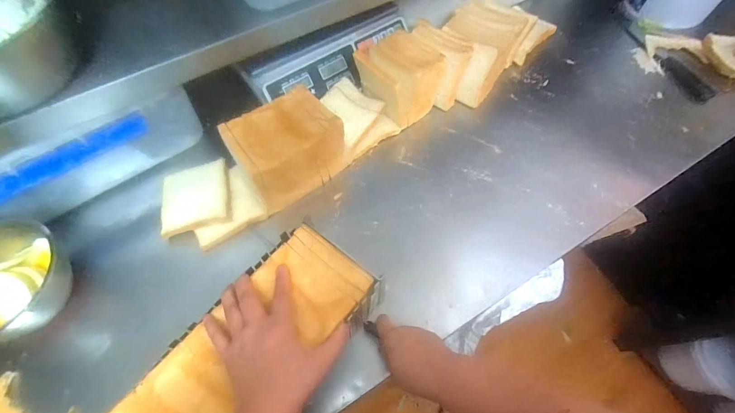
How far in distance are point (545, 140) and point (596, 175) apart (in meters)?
0.109

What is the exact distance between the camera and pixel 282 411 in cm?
31.0

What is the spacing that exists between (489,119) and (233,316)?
571 millimetres

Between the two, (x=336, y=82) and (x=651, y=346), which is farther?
(x=651, y=346)

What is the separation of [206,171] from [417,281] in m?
0.391

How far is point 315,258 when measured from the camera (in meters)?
0.432

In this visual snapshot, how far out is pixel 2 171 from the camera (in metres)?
0.466

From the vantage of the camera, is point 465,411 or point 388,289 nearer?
point 465,411

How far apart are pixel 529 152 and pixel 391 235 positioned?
31.3 centimetres

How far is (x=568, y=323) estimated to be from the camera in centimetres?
130.7

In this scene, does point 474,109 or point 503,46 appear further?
point 474,109

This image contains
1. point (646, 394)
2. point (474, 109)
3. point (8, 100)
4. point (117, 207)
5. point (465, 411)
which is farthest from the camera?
point (646, 394)

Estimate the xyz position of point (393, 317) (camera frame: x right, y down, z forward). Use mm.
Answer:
(36, 158, 499)

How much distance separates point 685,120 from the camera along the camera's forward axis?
0.658 meters

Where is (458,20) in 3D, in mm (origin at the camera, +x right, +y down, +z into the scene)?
(173, -355, 672)

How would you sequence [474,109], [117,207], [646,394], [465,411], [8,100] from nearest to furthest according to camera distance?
[465,411] < [8,100] < [117,207] < [474,109] < [646,394]

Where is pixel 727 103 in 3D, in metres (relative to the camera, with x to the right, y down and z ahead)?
(0.686, -0.197, 0.674)

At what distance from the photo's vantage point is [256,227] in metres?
0.591

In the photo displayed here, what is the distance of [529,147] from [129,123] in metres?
0.675

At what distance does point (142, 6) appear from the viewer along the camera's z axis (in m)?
0.524

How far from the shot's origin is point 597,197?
590mm

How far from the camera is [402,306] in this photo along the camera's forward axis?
0.510 m

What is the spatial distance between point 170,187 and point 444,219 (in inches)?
17.98
